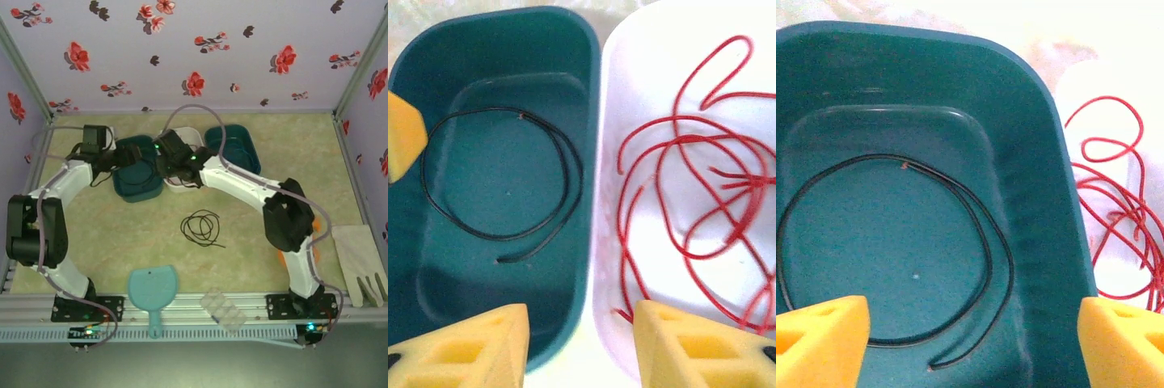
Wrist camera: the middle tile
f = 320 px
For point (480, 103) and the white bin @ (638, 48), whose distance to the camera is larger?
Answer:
Point (480, 103)
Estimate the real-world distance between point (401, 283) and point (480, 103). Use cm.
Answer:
~16.7 centimetres
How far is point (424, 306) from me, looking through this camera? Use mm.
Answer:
~242 millimetres
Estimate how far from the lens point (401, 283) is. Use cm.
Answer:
~23.7 centimetres
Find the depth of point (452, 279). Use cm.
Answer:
~24.7 centimetres
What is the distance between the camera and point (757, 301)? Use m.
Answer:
~0.205 metres
